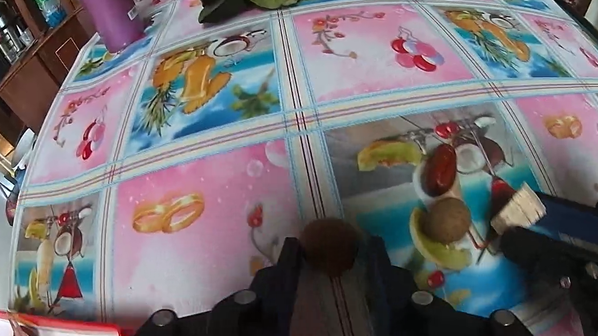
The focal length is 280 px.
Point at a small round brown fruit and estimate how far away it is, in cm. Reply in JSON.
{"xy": [330, 242], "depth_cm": 11.3}
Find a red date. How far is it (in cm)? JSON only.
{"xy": [440, 168], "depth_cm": 13.1}
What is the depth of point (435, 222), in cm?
11.8
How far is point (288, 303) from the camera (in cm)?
8.2
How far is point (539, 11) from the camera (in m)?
0.26
